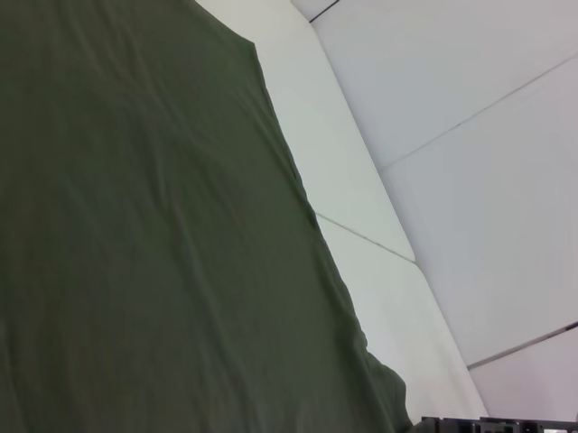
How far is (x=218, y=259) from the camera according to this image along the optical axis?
0.42 m

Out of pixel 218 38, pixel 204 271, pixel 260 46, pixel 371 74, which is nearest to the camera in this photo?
pixel 204 271

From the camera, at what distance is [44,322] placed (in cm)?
26.6

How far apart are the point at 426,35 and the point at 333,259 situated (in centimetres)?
64.2

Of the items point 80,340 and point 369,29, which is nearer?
point 80,340

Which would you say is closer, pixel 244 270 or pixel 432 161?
pixel 244 270

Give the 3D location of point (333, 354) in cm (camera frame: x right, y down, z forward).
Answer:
(4.6, 12.3, 50.3)

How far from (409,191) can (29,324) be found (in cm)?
84.0

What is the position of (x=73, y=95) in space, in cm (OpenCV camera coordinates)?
(-14.0, -8.4, 37.1)

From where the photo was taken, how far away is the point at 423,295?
2.920ft

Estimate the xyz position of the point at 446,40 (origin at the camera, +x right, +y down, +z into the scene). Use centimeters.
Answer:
(30.5, -33.7, 103.4)

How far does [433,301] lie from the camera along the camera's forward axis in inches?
36.23

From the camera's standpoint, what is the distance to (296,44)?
992 millimetres

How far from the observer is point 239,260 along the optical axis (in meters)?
0.45

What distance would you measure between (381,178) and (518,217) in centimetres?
25.6

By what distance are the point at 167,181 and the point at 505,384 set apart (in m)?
0.68

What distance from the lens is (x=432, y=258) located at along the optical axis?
3.168ft

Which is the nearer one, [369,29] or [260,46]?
[260,46]

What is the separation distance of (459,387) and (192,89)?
56.9 cm

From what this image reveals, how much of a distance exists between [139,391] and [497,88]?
34.18 inches

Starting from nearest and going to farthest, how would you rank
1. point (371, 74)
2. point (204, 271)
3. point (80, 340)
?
1. point (80, 340)
2. point (204, 271)
3. point (371, 74)

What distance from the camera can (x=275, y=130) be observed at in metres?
0.66

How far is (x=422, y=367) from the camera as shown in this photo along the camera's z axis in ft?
2.31
